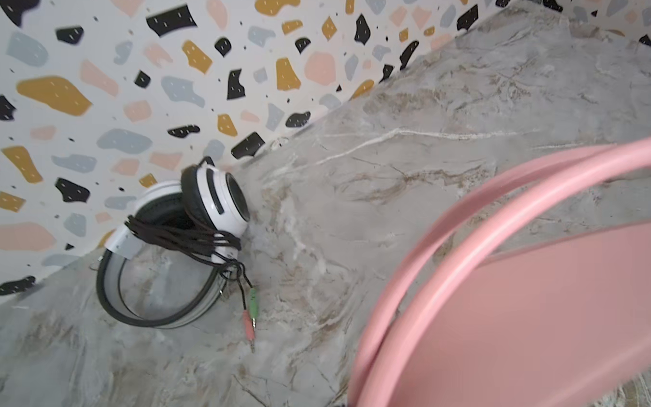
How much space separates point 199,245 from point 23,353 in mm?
290

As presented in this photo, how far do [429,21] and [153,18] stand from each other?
45.9cm

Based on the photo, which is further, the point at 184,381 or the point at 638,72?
the point at 638,72

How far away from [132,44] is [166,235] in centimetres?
22.7

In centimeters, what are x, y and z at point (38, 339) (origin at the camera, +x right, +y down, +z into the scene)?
(-38.1, 17.3, 46.9)

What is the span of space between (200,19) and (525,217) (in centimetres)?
50.9

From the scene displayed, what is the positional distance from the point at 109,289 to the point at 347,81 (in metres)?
0.480

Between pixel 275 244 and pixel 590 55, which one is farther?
pixel 590 55

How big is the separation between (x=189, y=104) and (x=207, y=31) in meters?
0.097

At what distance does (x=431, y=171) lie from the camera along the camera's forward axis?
46.7 cm

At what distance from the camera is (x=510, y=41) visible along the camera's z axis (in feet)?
1.973

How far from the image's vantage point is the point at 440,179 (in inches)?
17.83

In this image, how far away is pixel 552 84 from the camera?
1.672 feet

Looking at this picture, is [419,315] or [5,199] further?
[5,199]

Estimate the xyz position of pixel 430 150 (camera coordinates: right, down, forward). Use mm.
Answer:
(161, -73, 492)

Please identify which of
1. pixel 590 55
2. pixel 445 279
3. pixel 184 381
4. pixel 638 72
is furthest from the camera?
pixel 590 55

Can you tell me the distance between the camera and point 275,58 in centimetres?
54.6

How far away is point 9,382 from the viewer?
0.440m

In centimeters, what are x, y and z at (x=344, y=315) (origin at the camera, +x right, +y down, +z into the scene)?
(2.4, 12.4, 37.2)

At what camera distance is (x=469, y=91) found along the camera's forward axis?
1.798 ft

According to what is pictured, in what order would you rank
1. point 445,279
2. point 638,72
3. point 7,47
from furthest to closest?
point 638,72 > point 7,47 > point 445,279

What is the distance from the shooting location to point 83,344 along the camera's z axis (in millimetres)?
446

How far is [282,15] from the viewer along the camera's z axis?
0.518 meters
